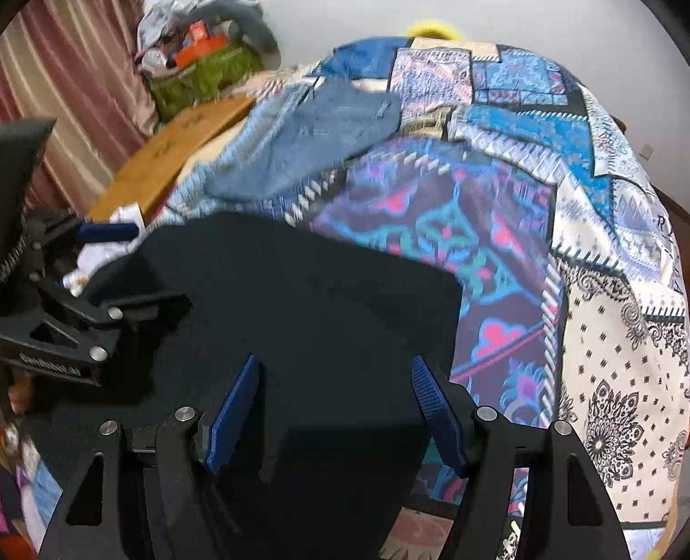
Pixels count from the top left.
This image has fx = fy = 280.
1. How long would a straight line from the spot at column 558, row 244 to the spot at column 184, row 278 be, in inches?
The distance from the spot at column 558, row 244 to the spot at column 184, row 278 is 11 in.
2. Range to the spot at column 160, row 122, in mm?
Looking through the camera, the spot at column 160, row 122 is about 1237 mm away.
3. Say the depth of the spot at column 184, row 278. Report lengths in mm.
Relative to the camera, the spot at column 184, row 278 sits at a depth of 144 mm.
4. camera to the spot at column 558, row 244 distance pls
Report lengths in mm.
The estimated depth of the spot at column 558, row 244 from the camera is 188 mm.
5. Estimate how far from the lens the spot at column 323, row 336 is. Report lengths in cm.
The estimated depth of the spot at column 323, row 336 from the camera is 12 cm.
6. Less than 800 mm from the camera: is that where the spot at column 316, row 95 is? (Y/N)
Y
